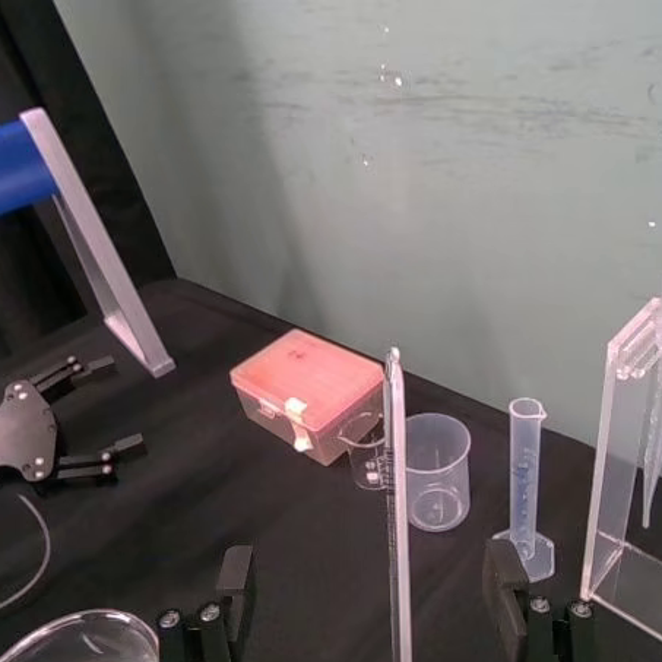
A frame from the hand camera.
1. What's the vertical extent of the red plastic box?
5.4 cm
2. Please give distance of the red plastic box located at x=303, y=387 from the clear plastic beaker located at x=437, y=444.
12.8 cm
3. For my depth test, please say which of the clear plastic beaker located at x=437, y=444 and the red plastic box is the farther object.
the red plastic box
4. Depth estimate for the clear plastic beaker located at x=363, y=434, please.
45.3 cm
